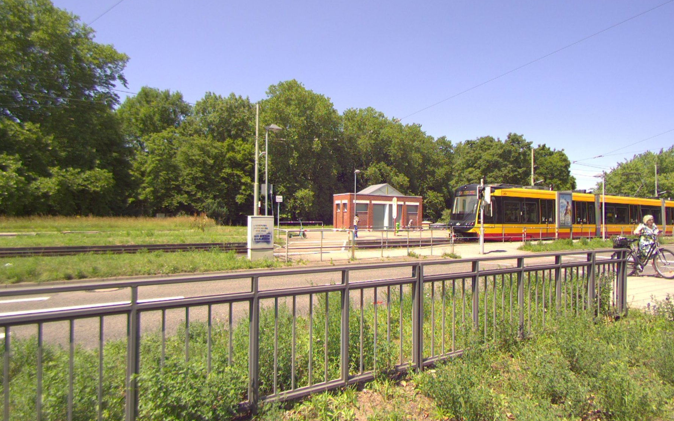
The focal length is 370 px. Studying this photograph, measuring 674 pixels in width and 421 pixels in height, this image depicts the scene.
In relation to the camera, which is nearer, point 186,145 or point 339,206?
point 339,206

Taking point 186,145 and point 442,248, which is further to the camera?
point 186,145

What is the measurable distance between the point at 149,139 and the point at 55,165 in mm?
24821

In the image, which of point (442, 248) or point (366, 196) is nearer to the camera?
point (442, 248)

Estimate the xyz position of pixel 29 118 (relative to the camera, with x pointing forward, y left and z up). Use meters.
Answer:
(37.24, 30.60, 8.81)

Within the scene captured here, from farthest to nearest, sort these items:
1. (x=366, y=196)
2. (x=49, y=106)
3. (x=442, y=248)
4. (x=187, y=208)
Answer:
(x=187, y=208) > (x=49, y=106) > (x=366, y=196) > (x=442, y=248)

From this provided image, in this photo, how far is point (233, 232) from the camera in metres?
24.2

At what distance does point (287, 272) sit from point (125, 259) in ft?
14.4

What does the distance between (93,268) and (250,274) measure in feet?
12.2

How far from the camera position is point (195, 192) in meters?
47.3

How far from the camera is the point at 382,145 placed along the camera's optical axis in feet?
238

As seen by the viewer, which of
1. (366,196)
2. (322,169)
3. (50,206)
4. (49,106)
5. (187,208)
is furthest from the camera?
(322,169)

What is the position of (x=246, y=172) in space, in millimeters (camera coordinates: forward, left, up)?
(52140, 12727, 5201)

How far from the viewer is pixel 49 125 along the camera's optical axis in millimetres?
36499

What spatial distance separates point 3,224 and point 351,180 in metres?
50.6

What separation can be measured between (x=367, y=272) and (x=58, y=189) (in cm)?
3705

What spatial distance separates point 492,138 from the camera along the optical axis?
64770 millimetres

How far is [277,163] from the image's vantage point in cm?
5376

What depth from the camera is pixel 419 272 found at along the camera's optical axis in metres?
10.1

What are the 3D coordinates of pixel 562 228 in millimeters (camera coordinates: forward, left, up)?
(24491, -15281, -1169)

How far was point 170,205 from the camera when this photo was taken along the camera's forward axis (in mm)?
55935

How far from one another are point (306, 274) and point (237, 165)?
43998 mm

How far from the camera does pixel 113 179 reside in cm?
3866
